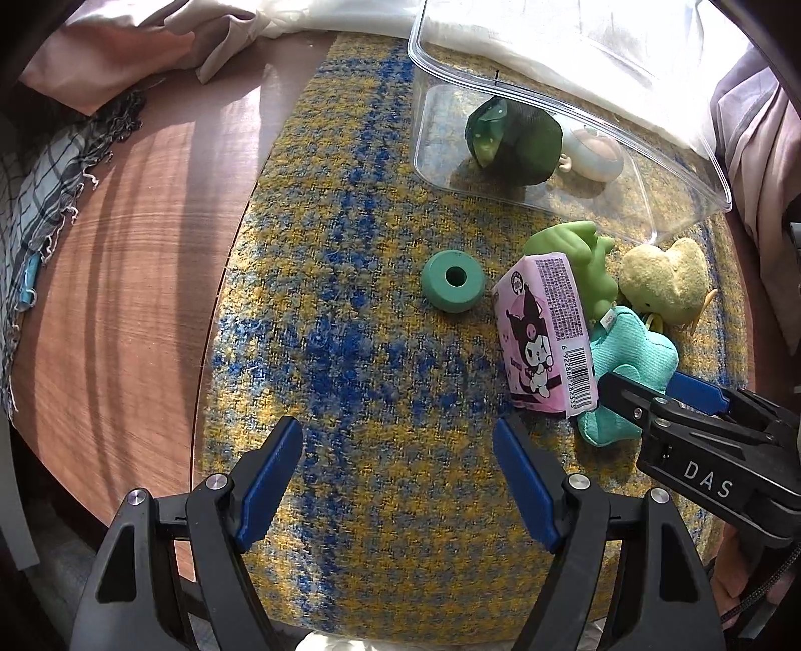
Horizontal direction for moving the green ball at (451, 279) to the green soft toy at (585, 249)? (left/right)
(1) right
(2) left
(1) right

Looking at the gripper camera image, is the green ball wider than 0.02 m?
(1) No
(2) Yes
(2) Yes

